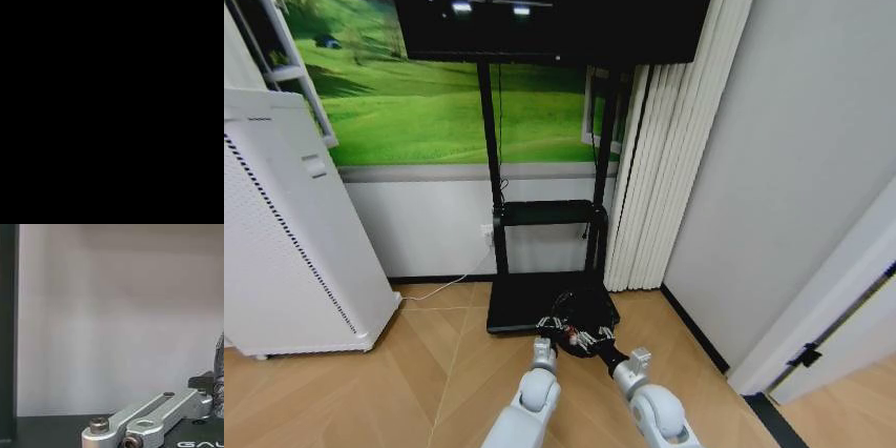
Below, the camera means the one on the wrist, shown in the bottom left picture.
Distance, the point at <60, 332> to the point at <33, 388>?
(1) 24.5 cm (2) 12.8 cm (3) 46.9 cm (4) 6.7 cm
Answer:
(2) 12.8 cm
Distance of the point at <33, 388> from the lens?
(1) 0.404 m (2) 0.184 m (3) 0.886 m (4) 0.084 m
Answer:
(3) 0.886 m
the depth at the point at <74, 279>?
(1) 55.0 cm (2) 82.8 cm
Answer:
(2) 82.8 cm
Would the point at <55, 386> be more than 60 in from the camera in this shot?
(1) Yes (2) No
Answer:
(2) No
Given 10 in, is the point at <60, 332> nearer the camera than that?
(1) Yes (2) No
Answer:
(2) No
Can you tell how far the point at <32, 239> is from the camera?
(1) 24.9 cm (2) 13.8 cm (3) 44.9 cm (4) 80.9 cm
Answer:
(4) 80.9 cm
